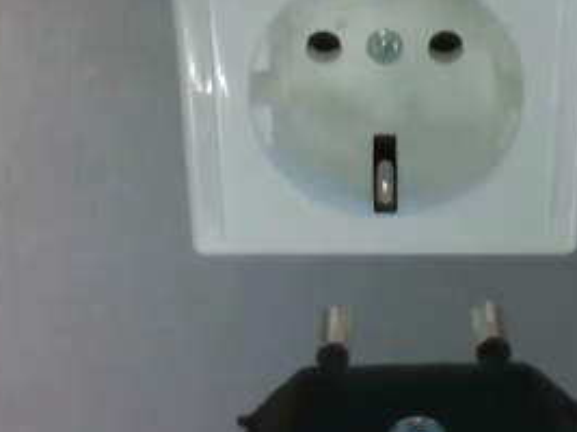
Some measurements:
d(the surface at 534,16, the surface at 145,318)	122 millimetres
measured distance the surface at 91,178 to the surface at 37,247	20 millimetres
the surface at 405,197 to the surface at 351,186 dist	8 millimetres
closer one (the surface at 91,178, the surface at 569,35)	the surface at 569,35
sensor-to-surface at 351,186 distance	200 millimetres
